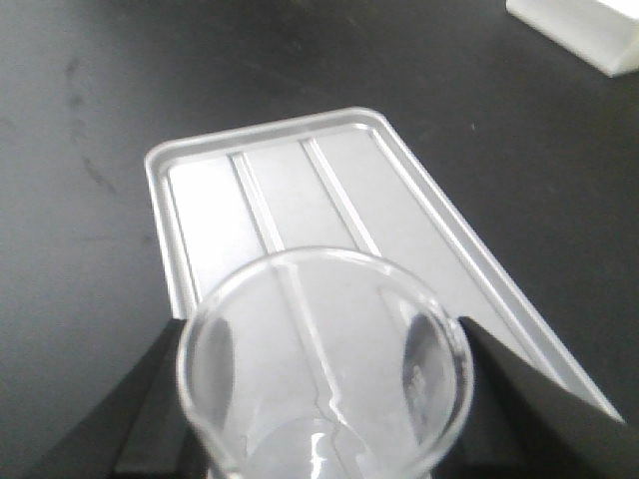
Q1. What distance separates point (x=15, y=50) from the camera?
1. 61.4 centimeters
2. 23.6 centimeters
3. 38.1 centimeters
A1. 3

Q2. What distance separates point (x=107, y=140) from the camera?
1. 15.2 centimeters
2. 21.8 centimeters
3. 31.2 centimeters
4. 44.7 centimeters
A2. 3

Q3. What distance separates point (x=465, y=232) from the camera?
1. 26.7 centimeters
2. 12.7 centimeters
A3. 1

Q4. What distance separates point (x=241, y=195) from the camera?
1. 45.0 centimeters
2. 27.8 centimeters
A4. 2

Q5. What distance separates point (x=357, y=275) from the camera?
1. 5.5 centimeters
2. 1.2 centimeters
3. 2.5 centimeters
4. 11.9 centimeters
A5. 4

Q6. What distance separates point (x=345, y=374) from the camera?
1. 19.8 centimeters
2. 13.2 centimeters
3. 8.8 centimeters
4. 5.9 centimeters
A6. 1

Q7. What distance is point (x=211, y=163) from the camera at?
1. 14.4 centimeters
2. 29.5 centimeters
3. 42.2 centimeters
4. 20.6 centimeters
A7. 2

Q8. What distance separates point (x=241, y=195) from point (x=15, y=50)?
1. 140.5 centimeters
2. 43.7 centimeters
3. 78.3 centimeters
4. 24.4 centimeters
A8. 4

